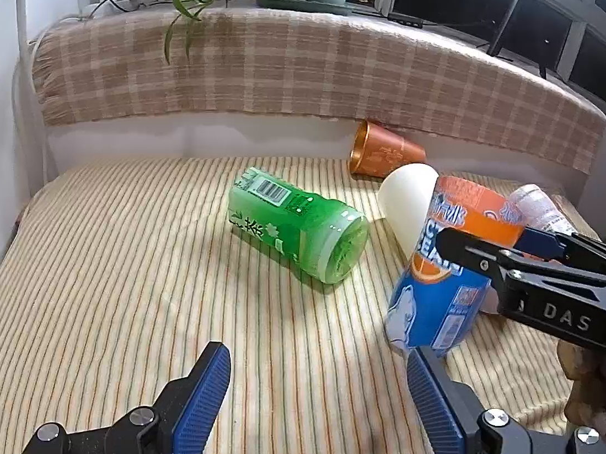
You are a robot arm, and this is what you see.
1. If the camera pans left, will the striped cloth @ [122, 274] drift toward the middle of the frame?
yes
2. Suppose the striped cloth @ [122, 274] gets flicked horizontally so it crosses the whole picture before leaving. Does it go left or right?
right
